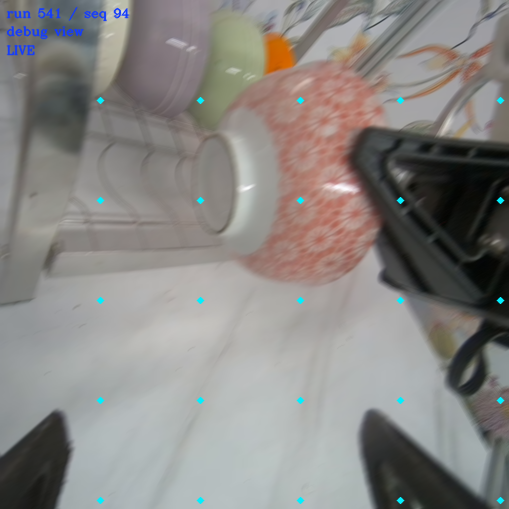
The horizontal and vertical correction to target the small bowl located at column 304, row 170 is 4cm to the right and 6cm up.
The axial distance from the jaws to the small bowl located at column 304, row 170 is 6cm.
